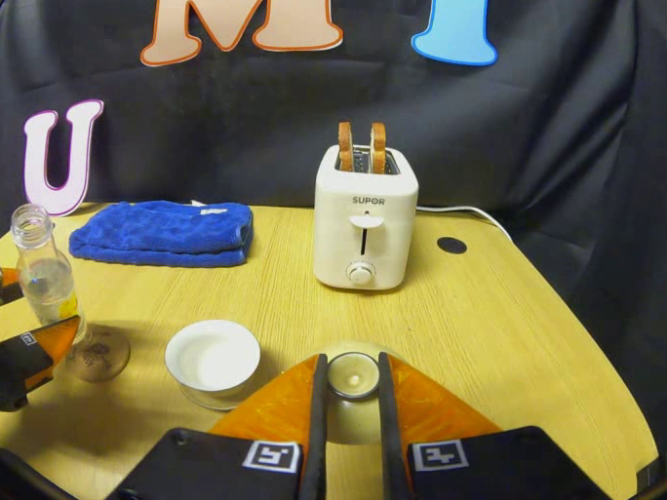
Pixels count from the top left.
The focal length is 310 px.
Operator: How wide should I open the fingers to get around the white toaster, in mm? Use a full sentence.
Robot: A gripper closing on the white toaster needs an opening of about 119 mm.
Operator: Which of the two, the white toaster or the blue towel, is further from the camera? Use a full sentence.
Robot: Between the white toaster and the blue towel, the one lying at greater depth is the blue towel.
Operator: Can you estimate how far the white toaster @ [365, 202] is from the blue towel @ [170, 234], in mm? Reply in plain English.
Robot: Straight-line distance, the blue towel @ [170, 234] to the white toaster @ [365, 202]: 341 mm.
